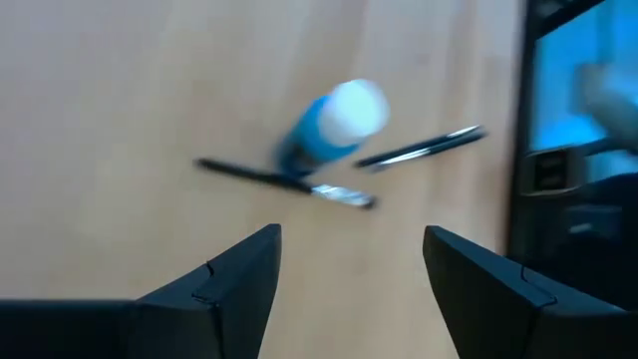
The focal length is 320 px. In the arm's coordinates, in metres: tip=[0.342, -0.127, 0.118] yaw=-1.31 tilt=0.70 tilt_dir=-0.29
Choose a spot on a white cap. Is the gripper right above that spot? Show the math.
White cap: at (355, 110)
Spot straight below the gripper: (265, 248)
Offset right in the image: about 0.015 m
Offset up in the image: about 0.060 m
Image right, in the arm's axes = (cos(yaw), sin(yaw)) = (cos(-1.31), sin(-1.31)) = (0.258, -0.966)
Image up, in the arm's axes = (-sin(yaw), cos(yaw)) = (0.966, 0.258)
Move = offset right * image right + offset up * image up = 0.015 * (0.258, -0.966) + 0.060 * (0.966, 0.258) = (0.062, 0.001) m
Target = tip + move = (0.342, -0.127) + (0.062, 0.001) = (0.404, -0.126) m
Distance to move = sqrt(0.062^2 + 0.001^2) = 0.062 m
Lined up (within 0.02 m)? 0.062 >= 0.02, so no
